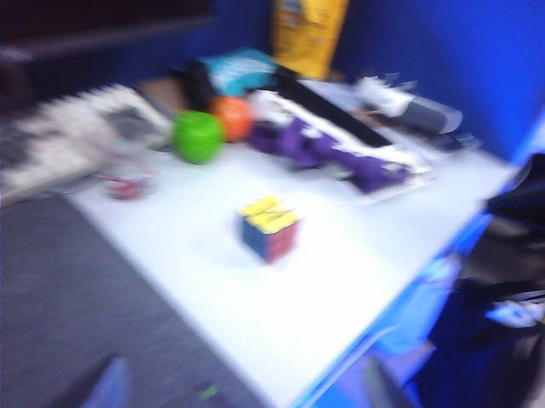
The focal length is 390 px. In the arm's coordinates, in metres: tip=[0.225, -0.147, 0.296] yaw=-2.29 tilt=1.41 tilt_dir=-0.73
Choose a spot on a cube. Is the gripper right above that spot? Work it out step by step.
Cube: at (269, 223)
Going straight down, the gripper lands: below the image
Error right in the image ≈ 0.012 m
Error up in the image ≈ 0.300 m
Image right, in the arm's axes = (cos(yaw), sin(yaw)) = (cos(-2.29), sin(-2.29)) = (-0.659, -0.752)
Image up, in the arm's axes = (-sin(yaw), cos(yaw)) = (0.752, -0.659)
Move = error right × image right + error up × image up = 0.012 × (-0.659, -0.752) + 0.300 × (0.752, -0.659) = (0.218, -0.207) m
Goal = tip + move = (0.225, -0.147) + (0.218, -0.207) = (0.443, -0.354) m
Length of the move = √(0.218² + (-0.207)²) = 0.301 m
Lined up (within 0.02 m)? 0.301 ≥ 0.02, so no
